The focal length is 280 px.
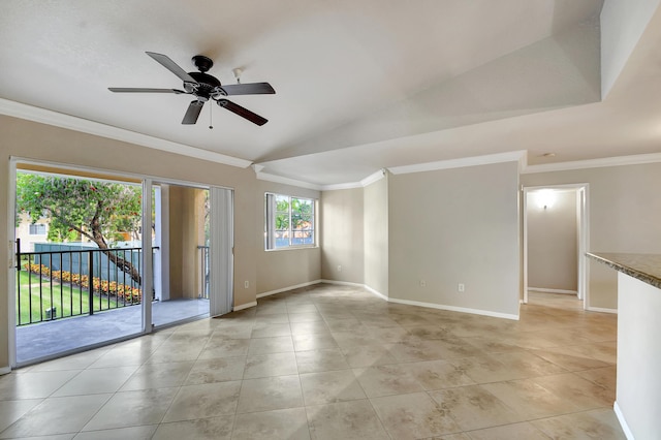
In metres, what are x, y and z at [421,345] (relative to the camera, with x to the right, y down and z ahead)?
(1.09, 1.50, 3.40)

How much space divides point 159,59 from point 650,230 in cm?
687

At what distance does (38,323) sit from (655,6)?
701 centimetres

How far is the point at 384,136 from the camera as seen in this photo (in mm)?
3703

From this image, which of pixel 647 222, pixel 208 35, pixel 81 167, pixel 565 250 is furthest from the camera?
pixel 565 250

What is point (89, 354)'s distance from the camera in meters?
3.18

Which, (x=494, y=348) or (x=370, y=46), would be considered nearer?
(x=370, y=46)

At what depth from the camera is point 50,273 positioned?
14.6 feet

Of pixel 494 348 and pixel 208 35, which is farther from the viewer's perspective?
pixel 494 348

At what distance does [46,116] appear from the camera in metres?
2.88

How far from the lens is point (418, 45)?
273 centimetres

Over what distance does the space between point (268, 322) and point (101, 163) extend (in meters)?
2.95

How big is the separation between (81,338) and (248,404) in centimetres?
289

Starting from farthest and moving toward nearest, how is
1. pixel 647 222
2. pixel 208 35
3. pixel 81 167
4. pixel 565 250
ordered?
pixel 565 250 → pixel 647 222 → pixel 81 167 → pixel 208 35

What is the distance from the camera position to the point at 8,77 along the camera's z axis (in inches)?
95.3

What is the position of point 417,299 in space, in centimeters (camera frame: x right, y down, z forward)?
(158, 143, 515)

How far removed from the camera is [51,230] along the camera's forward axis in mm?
4750

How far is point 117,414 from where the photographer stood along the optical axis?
7.06ft

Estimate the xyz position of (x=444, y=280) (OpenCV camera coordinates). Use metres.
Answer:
(1.97, 1.04, 4.90)

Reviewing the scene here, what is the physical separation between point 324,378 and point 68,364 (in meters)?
2.68

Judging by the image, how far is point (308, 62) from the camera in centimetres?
280

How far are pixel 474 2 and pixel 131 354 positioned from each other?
481cm

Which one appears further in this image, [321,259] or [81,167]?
[321,259]
